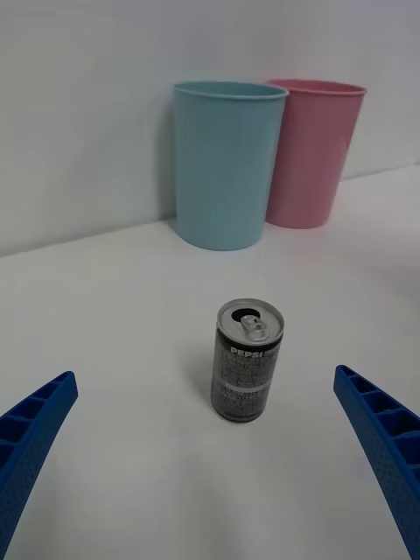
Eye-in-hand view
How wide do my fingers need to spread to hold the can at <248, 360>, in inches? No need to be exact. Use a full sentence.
The breadth of the can at <248, 360> is about 2 inches.

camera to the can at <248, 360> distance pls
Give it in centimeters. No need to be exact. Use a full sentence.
The can at <248, 360> lies at roughly 26 centimeters from the camera.

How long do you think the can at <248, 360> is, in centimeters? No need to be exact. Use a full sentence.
The longest side of the can at <248, 360> is approximately 11 centimeters.

